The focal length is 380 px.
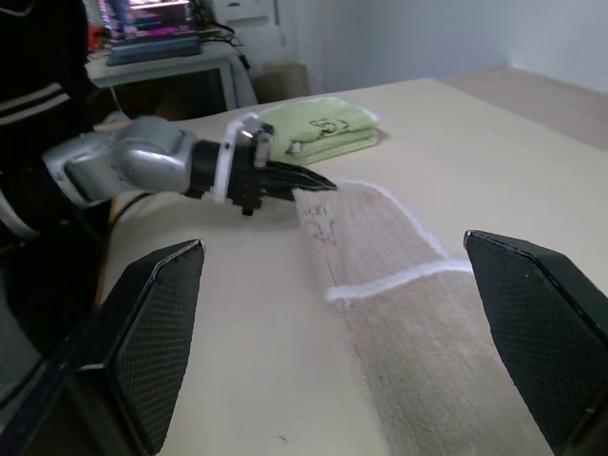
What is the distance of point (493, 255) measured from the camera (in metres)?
0.088

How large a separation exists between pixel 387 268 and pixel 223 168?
166 millimetres

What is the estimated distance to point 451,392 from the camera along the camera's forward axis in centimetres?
22.3

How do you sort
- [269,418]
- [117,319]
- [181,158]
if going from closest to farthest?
[117,319] → [269,418] → [181,158]

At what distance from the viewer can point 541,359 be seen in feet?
0.231

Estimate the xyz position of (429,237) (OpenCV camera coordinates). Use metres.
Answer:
(0.117, 0.010, 0.342)

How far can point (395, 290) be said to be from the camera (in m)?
0.290

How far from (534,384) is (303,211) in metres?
0.312

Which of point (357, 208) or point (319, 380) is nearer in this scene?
point (319, 380)

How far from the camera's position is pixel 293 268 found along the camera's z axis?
13.09 inches

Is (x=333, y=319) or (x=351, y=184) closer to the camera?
(x=333, y=319)

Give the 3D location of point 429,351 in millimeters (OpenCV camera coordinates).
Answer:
(84, 82, 245)

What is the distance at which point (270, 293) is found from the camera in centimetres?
31.1

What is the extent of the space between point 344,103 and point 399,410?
0.450 metres

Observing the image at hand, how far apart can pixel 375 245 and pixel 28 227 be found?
0.309m

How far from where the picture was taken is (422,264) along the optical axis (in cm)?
31.0

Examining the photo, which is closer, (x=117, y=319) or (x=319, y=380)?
(x=117, y=319)

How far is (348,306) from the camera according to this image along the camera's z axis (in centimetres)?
28.7

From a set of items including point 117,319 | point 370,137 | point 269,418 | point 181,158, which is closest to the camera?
point 117,319

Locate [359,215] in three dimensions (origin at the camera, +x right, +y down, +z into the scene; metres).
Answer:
(0.058, -0.012, 0.374)

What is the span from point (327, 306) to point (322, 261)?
0.050 m

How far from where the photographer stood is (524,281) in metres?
0.075

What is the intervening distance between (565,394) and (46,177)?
1.247 ft
